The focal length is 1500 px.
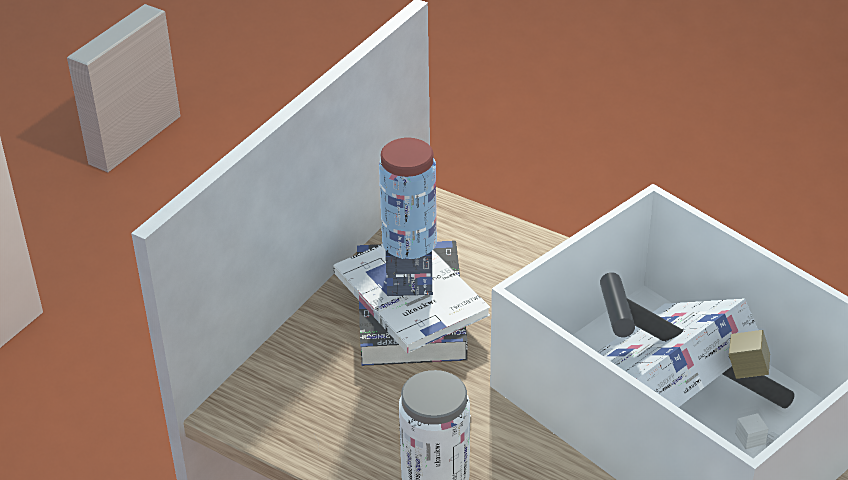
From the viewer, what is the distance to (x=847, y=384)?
5.554 feet

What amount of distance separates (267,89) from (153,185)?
47.1cm

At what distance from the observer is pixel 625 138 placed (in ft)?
12.23

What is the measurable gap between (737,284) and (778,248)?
59.87 inches

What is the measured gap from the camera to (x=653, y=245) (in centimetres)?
202.2

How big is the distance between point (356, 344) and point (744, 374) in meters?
0.52

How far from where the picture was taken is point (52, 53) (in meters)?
4.07

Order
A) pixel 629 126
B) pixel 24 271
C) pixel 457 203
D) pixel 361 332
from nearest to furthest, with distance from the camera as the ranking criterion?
pixel 361 332 < pixel 457 203 < pixel 24 271 < pixel 629 126

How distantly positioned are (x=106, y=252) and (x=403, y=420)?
6.059 ft

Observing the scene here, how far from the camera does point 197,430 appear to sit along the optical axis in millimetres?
1890

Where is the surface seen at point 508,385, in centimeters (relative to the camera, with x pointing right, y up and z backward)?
(10.7, -18.5, -190.1)

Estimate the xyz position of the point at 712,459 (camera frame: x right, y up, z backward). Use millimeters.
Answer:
(318, -242, -1648)

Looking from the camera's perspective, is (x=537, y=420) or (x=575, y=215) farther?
(x=575, y=215)

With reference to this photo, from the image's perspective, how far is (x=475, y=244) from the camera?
2154mm

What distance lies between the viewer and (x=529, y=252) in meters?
2.14

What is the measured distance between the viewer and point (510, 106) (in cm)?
384.2

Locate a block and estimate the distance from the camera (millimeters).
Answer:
(749, 354), 1780 millimeters

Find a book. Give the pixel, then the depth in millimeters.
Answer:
[412,311], 1973 millimeters

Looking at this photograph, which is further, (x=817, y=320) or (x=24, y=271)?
(x=24, y=271)
